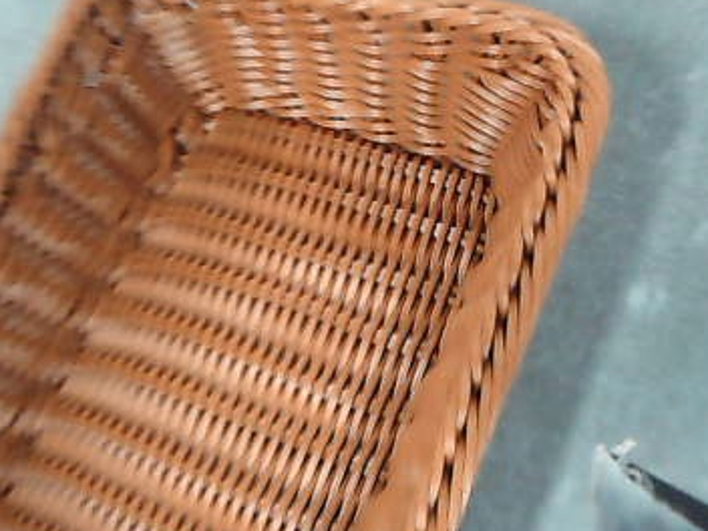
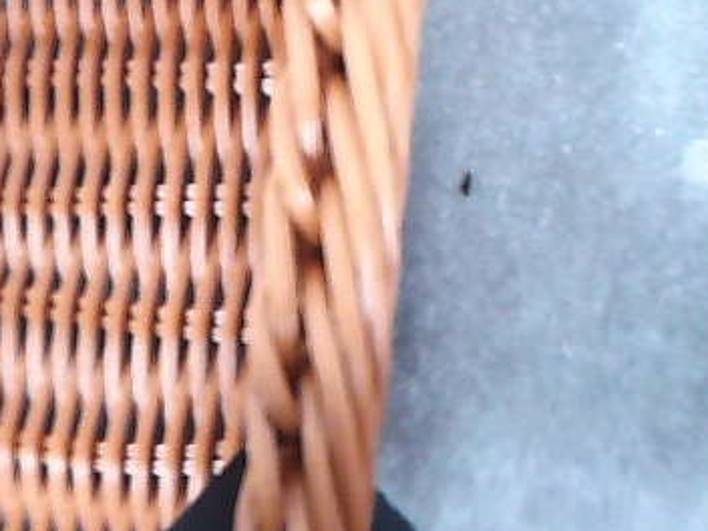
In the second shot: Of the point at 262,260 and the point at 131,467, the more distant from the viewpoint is the point at 131,467.
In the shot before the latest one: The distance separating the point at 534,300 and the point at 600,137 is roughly 5.3 cm.
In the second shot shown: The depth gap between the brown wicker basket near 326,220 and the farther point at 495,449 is 6.2 cm.
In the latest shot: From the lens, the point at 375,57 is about 9.4 cm away.
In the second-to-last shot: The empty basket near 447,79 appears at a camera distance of 29.8 cm.
